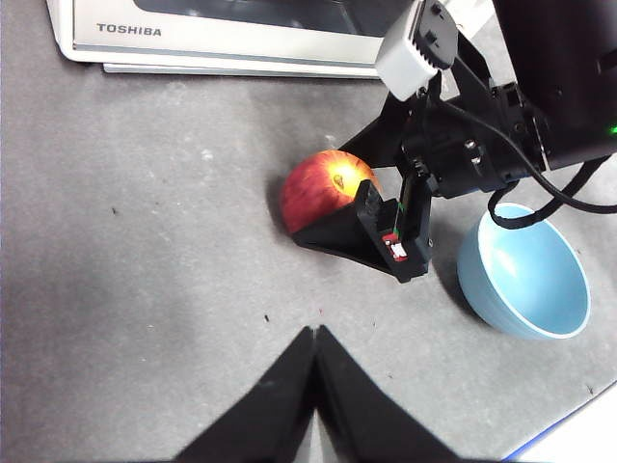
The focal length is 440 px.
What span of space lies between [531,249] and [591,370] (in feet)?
0.443

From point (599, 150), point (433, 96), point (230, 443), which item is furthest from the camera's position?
point (433, 96)

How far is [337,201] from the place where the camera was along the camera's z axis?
30.0 centimetres

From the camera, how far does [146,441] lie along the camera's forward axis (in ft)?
0.799

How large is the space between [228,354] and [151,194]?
0.125 meters

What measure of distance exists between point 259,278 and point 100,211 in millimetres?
115

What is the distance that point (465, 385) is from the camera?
35.5 cm

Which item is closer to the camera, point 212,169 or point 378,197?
point 378,197

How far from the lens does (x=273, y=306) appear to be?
12.32 inches

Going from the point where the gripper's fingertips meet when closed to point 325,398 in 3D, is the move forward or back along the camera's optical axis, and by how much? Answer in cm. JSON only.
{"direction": "back", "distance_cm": 2.7}

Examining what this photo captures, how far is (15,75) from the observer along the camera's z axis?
1.007ft

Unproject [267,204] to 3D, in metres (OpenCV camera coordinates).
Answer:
(-0.039, -0.022, 0.351)

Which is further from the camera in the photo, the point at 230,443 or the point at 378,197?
the point at 378,197

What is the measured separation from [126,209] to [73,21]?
0.123m

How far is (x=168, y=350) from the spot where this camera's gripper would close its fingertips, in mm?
178

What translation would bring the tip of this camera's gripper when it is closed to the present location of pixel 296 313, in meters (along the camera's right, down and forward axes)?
(-0.015, 0.030, 0.195)

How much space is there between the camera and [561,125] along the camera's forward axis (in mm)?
244

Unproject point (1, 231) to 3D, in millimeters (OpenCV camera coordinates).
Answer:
(-185, -1, 259)

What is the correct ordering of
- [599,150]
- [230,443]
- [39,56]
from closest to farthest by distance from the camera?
[230,443] → [599,150] → [39,56]

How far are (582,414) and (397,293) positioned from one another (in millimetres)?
208

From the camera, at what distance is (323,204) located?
0.300m

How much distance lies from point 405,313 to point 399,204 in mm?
127

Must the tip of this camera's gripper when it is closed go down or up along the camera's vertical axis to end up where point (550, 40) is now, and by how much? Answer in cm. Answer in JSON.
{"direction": "up", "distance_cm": 12.6}

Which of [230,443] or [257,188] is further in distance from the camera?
[257,188]

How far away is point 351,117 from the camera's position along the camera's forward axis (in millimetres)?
443

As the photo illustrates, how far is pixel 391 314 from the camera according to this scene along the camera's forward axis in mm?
355

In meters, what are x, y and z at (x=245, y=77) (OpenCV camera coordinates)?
(-0.064, -0.142, 0.403)
